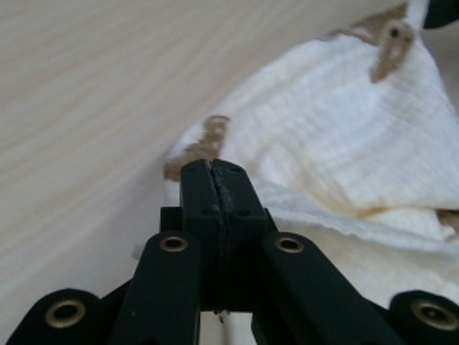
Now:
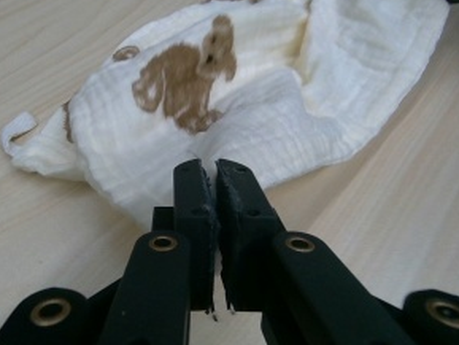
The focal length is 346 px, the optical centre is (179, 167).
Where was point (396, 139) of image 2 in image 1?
out of view
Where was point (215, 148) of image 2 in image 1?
hidden
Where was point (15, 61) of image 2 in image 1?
[66, 124]
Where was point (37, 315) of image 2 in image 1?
on the gripper
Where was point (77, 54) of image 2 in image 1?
[127, 118]
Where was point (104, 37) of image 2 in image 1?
[154, 99]
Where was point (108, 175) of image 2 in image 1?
hidden
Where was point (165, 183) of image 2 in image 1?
hidden
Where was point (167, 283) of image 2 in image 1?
on the gripper
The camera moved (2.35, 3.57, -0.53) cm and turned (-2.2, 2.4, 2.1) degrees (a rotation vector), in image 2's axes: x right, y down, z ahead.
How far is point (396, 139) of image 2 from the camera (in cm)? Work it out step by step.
Same point in image 1: out of view, so can't triangulate
Depth by eye ≈ 21.0 cm
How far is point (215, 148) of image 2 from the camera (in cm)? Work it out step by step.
Same point in image 1: hidden, so can't triangulate
Depth by eye ≈ 15.0 cm
